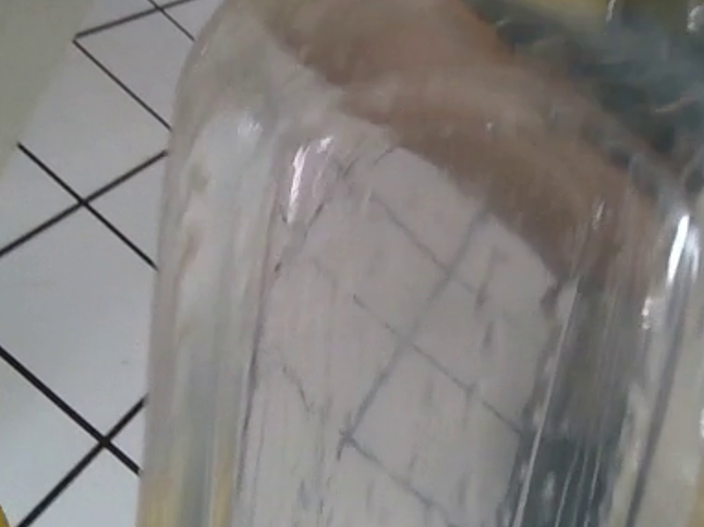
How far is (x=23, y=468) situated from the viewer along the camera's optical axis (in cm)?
29.8

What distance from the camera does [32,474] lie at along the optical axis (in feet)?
0.98

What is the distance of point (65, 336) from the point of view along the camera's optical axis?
0.35m

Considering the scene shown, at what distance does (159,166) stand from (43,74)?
0.502ft

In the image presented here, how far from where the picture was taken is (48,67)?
0.989 ft

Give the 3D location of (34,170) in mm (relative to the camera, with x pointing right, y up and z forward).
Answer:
(-172, 50, 395)

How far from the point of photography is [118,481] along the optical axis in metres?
0.32

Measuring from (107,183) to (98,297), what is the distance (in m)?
0.08

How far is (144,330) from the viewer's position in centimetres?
37.3

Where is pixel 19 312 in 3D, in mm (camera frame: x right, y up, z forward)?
(-155, -23, 339)

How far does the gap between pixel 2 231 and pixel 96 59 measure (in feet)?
0.55

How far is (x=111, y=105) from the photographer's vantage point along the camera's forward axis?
46.1cm

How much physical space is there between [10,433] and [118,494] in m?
0.05

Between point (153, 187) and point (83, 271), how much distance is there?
0.09 m

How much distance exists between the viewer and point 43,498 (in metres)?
0.29

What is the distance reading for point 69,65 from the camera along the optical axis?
46.0 cm

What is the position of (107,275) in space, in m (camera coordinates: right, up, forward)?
(-0.128, -0.006, 0.381)

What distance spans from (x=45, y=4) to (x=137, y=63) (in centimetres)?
25.8
